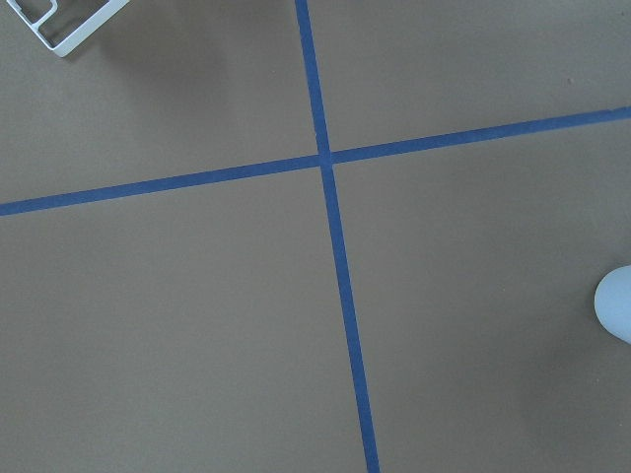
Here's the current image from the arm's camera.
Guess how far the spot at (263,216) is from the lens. 37.2 cm.
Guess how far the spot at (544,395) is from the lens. 36.3 cm.
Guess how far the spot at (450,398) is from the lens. 36.4 cm.
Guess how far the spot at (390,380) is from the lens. 36.6 cm.
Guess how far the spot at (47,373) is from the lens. 37.2 cm.
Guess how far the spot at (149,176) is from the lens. 37.5 cm.
